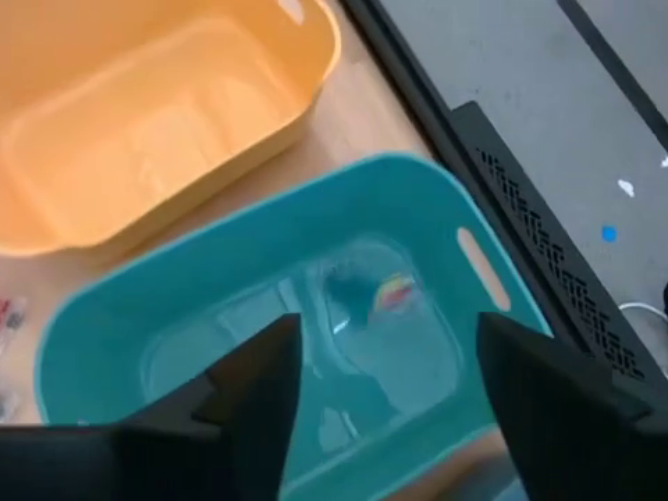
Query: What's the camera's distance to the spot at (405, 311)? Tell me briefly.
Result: It's about 270 mm away.
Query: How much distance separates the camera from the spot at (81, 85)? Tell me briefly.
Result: 293 mm, roughly.
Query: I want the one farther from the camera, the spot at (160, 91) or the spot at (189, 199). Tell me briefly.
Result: My answer is the spot at (160, 91).
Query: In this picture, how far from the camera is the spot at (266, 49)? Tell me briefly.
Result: Its depth is about 306 mm.
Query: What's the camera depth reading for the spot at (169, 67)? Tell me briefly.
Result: About 305 mm.
